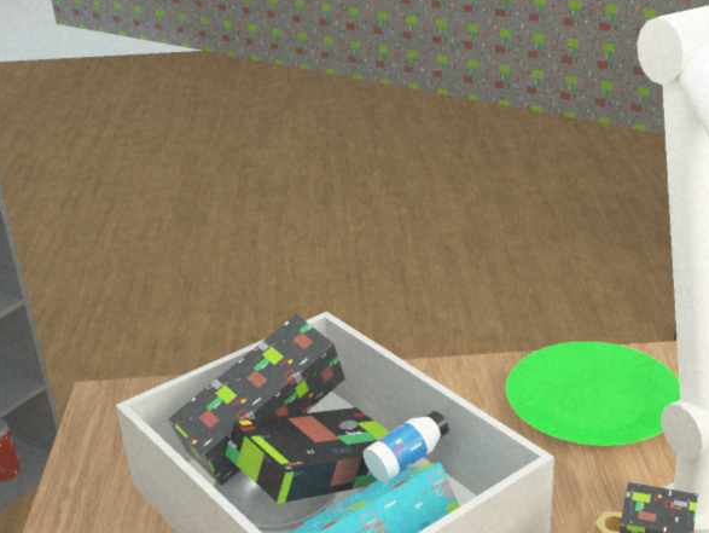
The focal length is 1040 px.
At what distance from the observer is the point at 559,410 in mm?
1336

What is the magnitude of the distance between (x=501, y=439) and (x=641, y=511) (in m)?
0.18

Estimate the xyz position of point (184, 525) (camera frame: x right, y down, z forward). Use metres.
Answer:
(-0.189, 0.286, 1.160)

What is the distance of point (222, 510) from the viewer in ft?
3.43

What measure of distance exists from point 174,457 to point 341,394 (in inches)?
12.72

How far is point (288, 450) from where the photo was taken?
3.697 ft

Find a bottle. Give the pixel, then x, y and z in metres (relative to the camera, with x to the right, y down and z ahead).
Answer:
(405, 446), at (0.055, 0.195, 1.126)

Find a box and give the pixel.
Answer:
(368, 523)

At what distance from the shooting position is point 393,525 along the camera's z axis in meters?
1.06

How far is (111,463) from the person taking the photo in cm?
130.5

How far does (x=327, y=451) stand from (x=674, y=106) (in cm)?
51.6

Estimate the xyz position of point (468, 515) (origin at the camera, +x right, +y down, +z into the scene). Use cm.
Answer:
(11.1, 24.5, 101.7)

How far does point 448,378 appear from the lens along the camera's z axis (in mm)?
1419

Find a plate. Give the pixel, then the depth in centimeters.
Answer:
[592, 393], 136.3 centimeters

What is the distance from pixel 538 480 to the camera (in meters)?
1.07

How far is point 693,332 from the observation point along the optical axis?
1.02 meters
